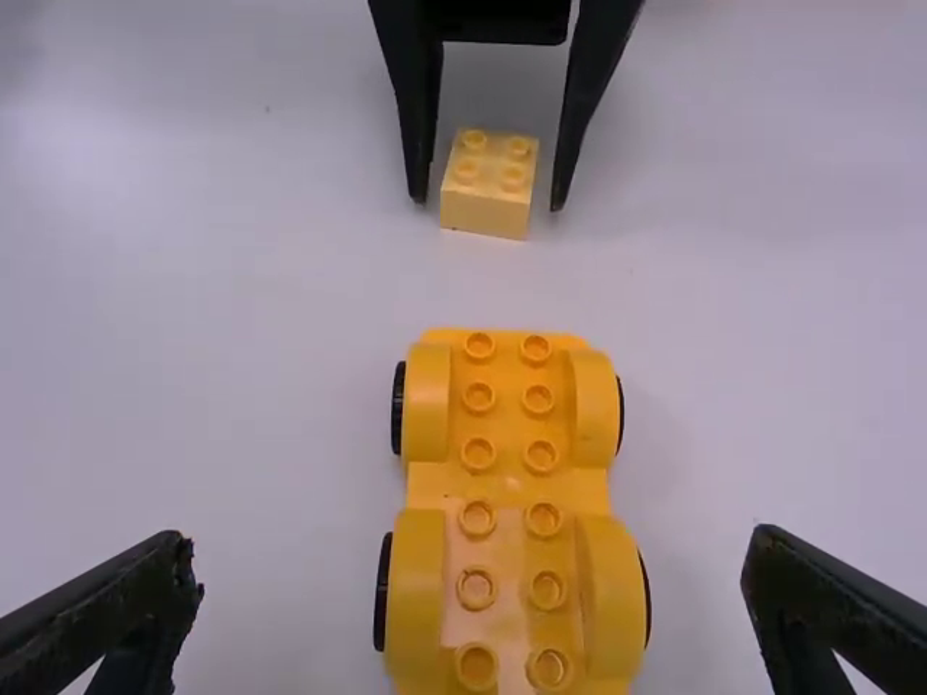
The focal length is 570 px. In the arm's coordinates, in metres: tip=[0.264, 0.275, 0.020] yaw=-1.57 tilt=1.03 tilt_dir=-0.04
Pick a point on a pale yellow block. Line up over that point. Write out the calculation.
Pale yellow block: at (487, 184)
Where the gripper would land: (458, 600)
Offset right in the picture ≈ 0.009 m
Offset up in the picture ≈ 0.138 m
Picture right, in the arm's axes = (cos(yaw), sin(yaw)) = (cos(-1.57), sin(-1.57)) = (0.001, -1.000)
Picture up, in the arm's axes = (-sin(yaw), cos(yaw)) = (1.000, 0.001)
Move = offset right × picture right + offset up × picture up = 0.009 × (0.001, -1.000) + 0.138 × (1.000, 0.001) = (0.138, -0.009) m
Goal = tip + move = (0.264, 0.275) + (0.138, -0.009) = (0.402, 0.266) m
Distance to move = √(0.138² + (-0.009)²) = 0.138 m
Lined up to begin with (within 0.02 m)? 0.138 ≥ 0.02, so no
